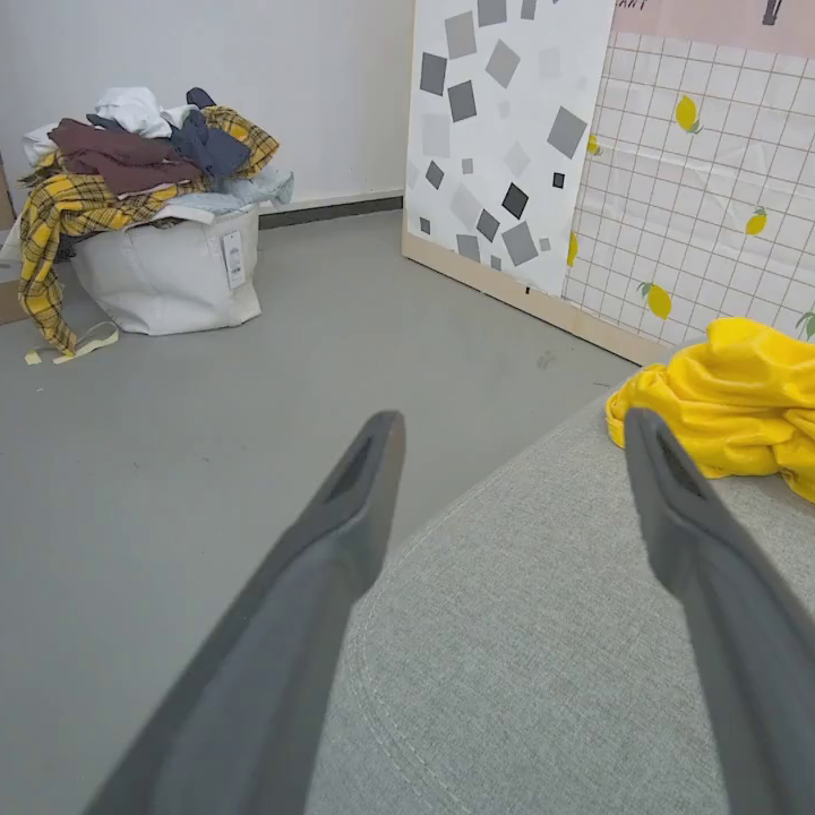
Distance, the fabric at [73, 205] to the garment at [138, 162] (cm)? About 12.7 centimeters
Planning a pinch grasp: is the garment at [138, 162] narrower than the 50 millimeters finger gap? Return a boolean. False
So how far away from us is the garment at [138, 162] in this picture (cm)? About 92.0 centimeters
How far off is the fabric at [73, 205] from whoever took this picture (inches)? About 35.2 inches
